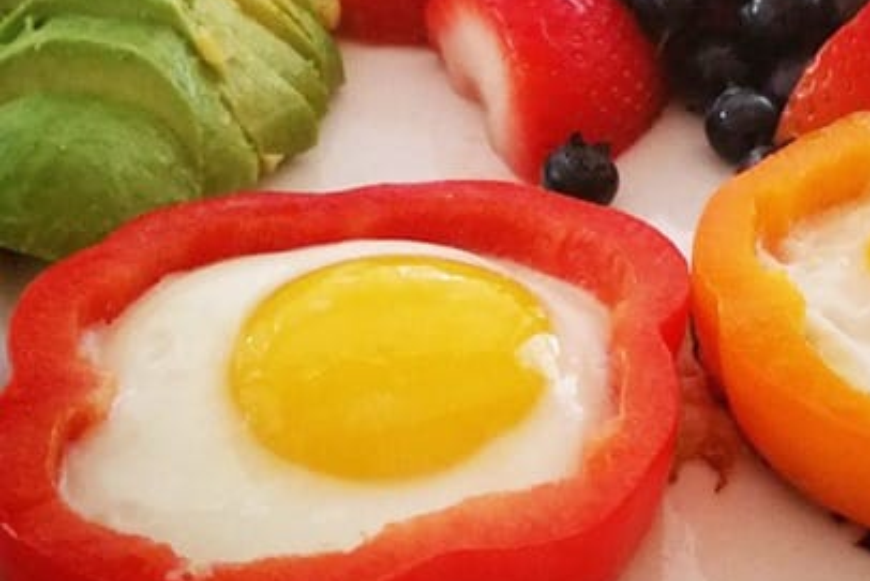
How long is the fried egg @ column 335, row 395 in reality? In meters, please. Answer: 0.076
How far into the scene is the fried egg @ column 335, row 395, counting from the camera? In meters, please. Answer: 0.337
